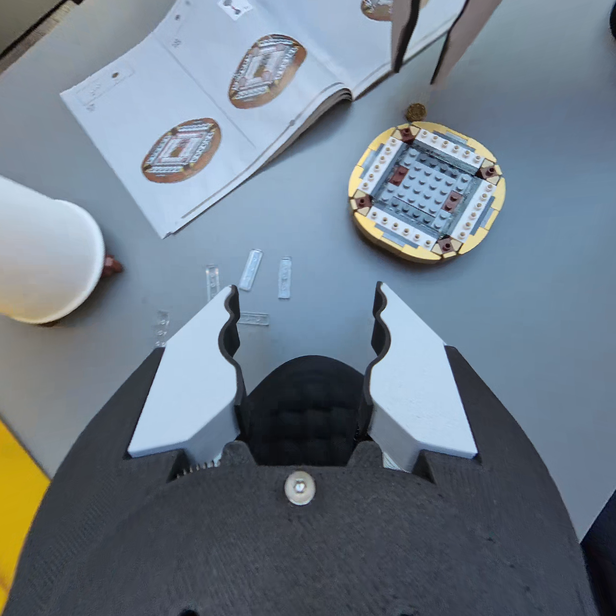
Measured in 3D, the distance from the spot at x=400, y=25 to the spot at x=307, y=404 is 24.6 cm.
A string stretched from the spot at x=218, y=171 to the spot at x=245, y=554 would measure 23.4 cm.
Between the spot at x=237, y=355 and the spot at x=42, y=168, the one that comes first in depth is the spot at x=237, y=355.
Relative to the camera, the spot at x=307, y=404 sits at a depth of 15.8 cm.
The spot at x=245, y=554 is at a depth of 4.2 cm.
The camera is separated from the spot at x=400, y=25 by 16.4 cm.
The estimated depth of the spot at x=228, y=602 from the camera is 3.8 cm.
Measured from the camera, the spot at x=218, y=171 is 21.0 cm away.
